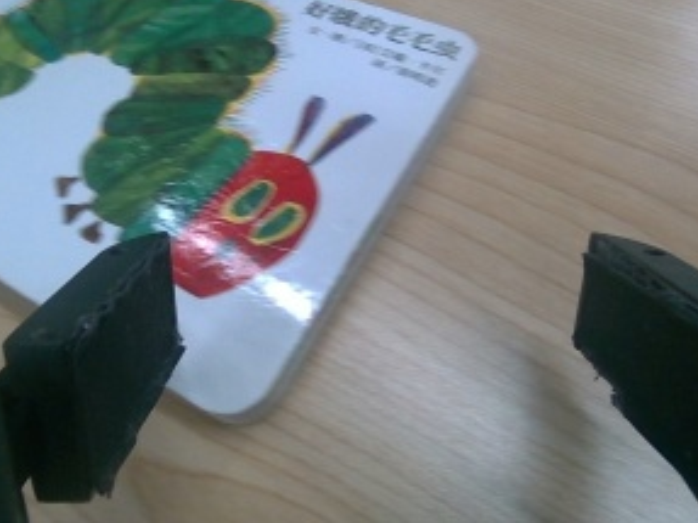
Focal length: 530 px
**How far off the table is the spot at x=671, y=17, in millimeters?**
0 mm

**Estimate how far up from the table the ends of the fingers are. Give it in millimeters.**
16 mm

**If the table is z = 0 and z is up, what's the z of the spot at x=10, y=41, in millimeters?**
16 mm

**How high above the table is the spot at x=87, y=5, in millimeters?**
15 mm

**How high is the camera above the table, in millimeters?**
114 mm

